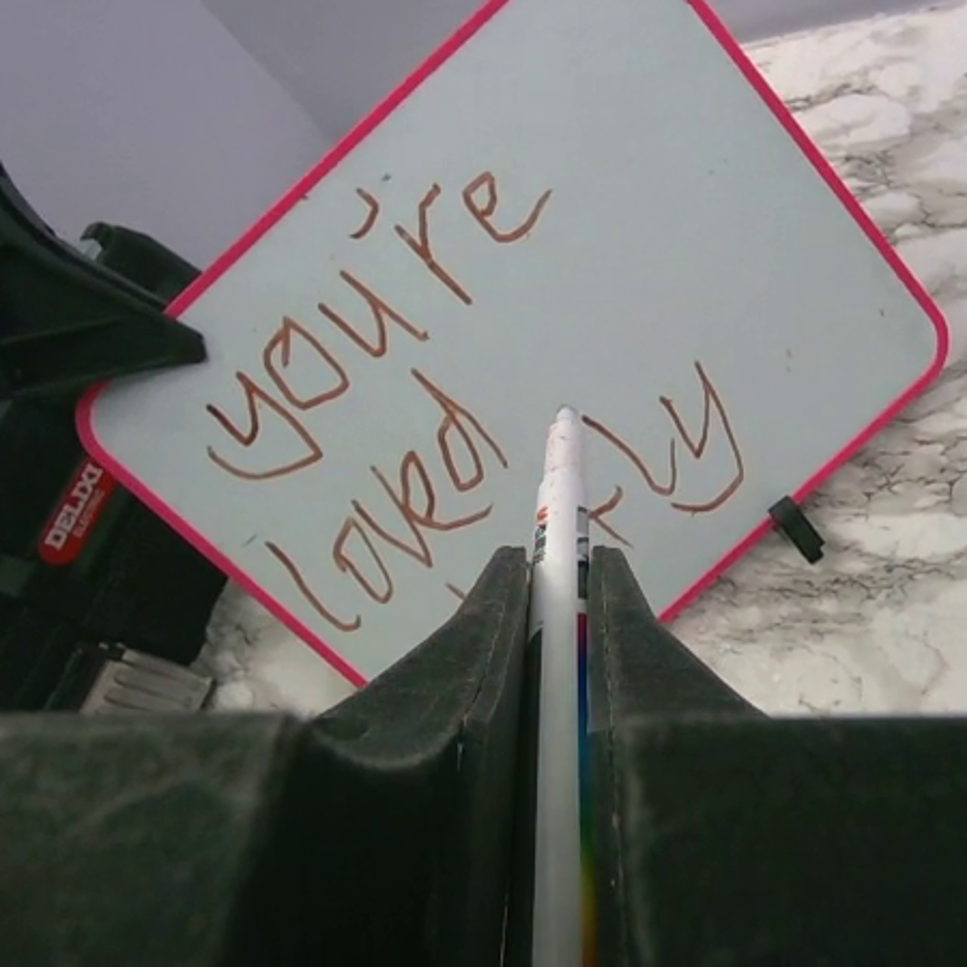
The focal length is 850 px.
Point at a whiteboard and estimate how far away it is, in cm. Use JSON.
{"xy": [587, 215], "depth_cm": 38.5}
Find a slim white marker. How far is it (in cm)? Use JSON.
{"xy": [555, 596], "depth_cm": 12.8}
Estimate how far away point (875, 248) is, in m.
0.41
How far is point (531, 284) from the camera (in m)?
0.39
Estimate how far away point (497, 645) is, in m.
0.10
